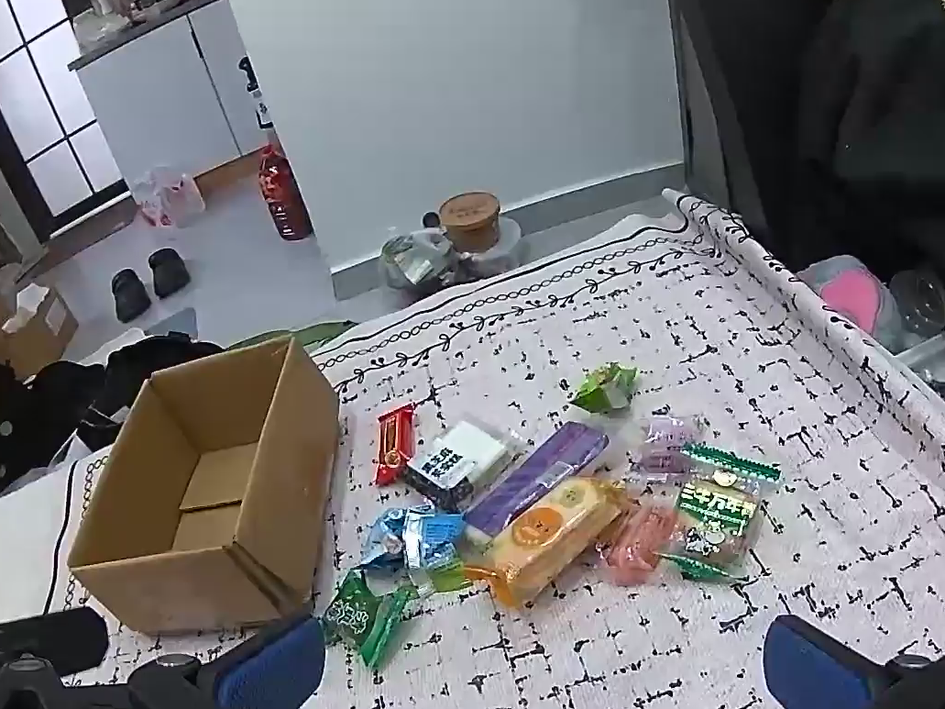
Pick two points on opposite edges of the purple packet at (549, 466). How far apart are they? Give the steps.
Physical span ≈ 10.8 cm
Edge pixels: (468, 534), (594, 429)
Span in pixels = √((594 − 468)² + (534 − 429)²) = 164 px
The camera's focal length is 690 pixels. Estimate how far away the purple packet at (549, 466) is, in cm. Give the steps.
Distance = focal length × physical span / span in pixels = 690 × 10.8 / 164 = 45.4 cm
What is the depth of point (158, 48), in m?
1.876
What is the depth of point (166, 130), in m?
2.101
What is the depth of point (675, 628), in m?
0.376
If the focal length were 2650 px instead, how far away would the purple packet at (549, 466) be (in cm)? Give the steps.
Distance = focal length × physical span / span in pixels = 2650 × 10.8 / 164 = 174.5 cm
